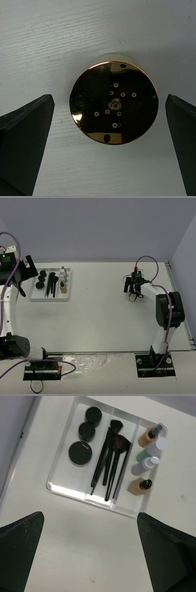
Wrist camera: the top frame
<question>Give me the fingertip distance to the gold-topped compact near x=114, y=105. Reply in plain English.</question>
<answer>Measured at the fingertips, my distance to the gold-topped compact near x=114, y=105 is 2.2 centimetres.</answer>
